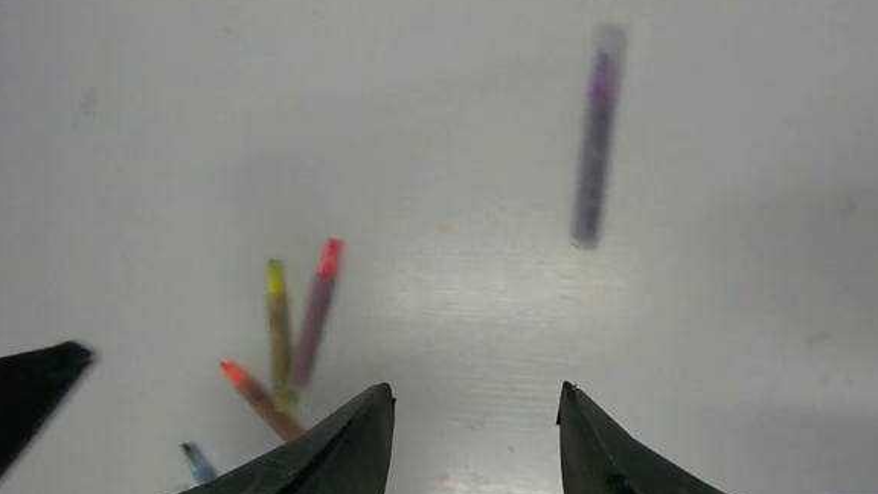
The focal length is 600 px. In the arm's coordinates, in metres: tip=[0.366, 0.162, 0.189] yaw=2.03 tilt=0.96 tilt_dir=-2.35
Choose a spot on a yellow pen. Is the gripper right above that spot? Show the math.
Yellow pen: pixel (278, 308)
Where the gripper would land: (638, 367)
Error right in the image ~ -0.246 m
Error up in the image ~ 0.036 m
Image right, in the arm's axes = (cos(yaw), sin(yaw)) = (cos(2.03), sin(2.03)) = (-0.443, 0.896)
Image up, in the arm's axes = (-sin(yaw), cos(yaw)) = (-0.896, -0.443)
Move = error right * image right + error up * image up = -0.246 * (-0.443, 0.896) + 0.036 * (-0.896, -0.443) = (0.077, -0.236) m
New position = tip + move = (0.366, 0.162) + (0.077, -0.236) = (0.443, -0.074) m
Length of the move = sqrt(0.077**2 + (-0.236)**2) = 0.248 m
Lined up (within 0.02 m)? 0.248 >= 0.02, so no
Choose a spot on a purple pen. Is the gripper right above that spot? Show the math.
Purple pen: pixel (610, 37)
Where the gripper would land: (638, 367)
Error right in the image ~ -0.014 m
Error up in the image ~ 0.180 m
Image right, in the arm's axes = (cos(yaw), sin(yaw)) = (cos(2.03), sin(2.03)) = (-0.443, 0.896)
Image up, in the arm's axes = (-sin(yaw), cos(yaw)) = (-0.896, -0.443)
Move = error right * image right + error up * image up = -0.014 * (-0.443, 0.896) + 0.180 * (-0.896, -0.443) = (-0.155, -0.092) m
New position = tip + move = (0.366, 0.162) + (-0.155, -0.092) = (0.211, 0.070) m
Length of the move = sqrt((-0.155)**2 + (-0.092)**2) = 0.180 m
Lined up (within 0.02 m)? 0.180 >= 0.02, so no
